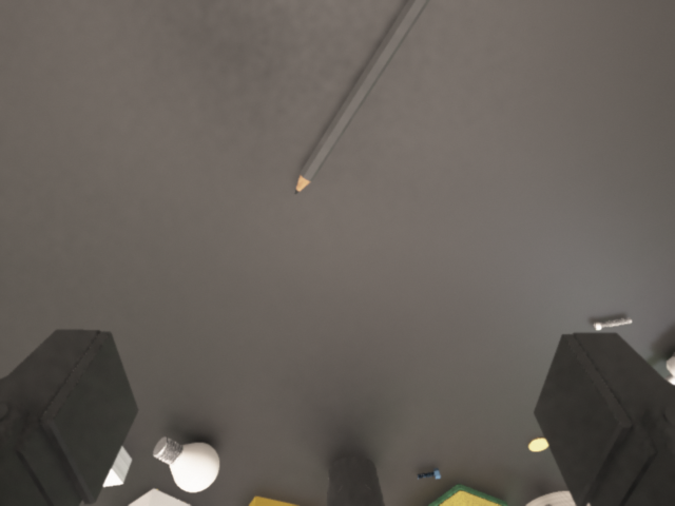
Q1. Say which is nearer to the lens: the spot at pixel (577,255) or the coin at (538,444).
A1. the spot at pixel (577,255)

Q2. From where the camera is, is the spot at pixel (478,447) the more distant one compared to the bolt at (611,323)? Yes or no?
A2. yes

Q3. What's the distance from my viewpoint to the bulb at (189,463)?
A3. 35.9 centimeters

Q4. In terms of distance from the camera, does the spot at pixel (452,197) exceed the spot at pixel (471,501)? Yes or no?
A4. no

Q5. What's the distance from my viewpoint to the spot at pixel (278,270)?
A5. 29.4 centimeters

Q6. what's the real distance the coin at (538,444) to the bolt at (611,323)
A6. 15.2 centimeters

